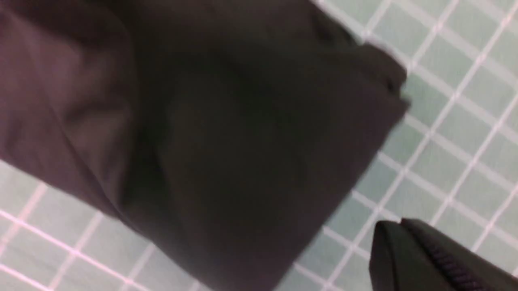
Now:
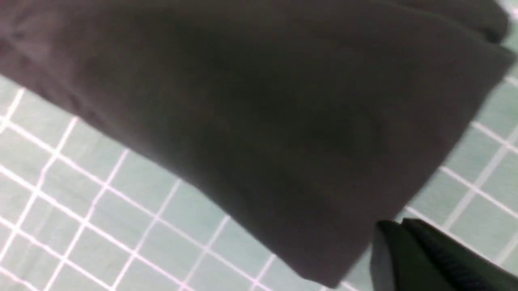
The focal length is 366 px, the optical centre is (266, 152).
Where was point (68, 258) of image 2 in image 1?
out of view
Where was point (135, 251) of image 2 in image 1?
[50, 288]
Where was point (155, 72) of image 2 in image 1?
[75, 105]
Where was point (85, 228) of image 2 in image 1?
out of view
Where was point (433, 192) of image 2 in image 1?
[343, 215]
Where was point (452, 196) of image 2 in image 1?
[360, 218]
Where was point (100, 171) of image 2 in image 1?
[12, 205]
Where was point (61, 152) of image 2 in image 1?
out of view
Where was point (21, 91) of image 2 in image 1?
out of view
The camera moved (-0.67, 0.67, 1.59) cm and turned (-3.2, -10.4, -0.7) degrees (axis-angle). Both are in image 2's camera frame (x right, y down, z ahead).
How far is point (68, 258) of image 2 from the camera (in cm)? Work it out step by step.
Same point in image 1: out of view, so can't triangulate
Estimated depth ≈ 30.1 cm
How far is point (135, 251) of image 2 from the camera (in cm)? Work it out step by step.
Same point in image 1: (50, 288)
Lens distortion: small
Without the rotation = (50, 288) rotated by (3.2, 10.4, 0.7) degrees = (133, 253)
Disparity in x = 133 − 135 = -2 px, too small to triangulate
Estimated depth ≈ 29.5 cm
